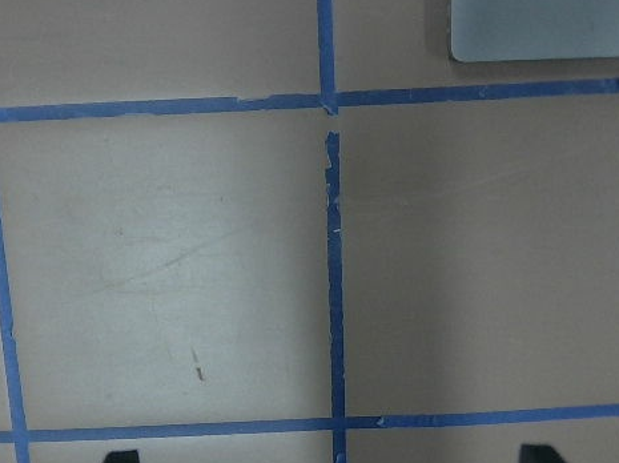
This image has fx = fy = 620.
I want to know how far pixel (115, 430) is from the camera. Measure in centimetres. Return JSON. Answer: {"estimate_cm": 46.5}
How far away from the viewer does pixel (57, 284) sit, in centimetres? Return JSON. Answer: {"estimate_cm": 44.3}
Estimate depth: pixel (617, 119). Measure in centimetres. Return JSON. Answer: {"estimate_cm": 44.1}
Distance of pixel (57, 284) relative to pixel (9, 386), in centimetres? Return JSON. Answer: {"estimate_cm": 9.0}
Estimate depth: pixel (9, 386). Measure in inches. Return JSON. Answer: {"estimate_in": 17.9}
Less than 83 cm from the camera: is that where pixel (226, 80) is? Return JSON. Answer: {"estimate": true}
